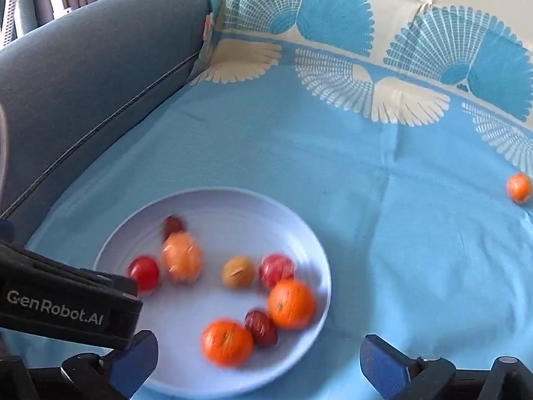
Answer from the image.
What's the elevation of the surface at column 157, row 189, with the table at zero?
Relative to the table, the height of the surface at column 157, row 189 is 0.0 cm.
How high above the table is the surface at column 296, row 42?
Measured up from the table, the surface at column 296, row 42 is at 4.5 cm.
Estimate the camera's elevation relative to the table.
The lens's height over the table is 25.7 cm.
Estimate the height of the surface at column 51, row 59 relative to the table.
The surface at column 51, row 59 is 13.6 cm above the table.
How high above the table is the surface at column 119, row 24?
Relative to the table, the height of the surface at column 119, row 24 is 13.1 cm.
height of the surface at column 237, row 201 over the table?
The surface at column 237, row 201 is 1.5 cm above the table.
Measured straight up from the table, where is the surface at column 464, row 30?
The surface at column 464, row 30 is 14.0 cm above the table.
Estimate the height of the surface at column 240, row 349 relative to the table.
The surface at column 240, row 349 is 2.1 cm above the table.
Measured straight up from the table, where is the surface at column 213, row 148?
Relative to the table, the height of the surface at column 213, row 148 is 0.0 cm.
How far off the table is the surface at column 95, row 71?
The surface at column 95, row 71 is 9.7 cm above the table.
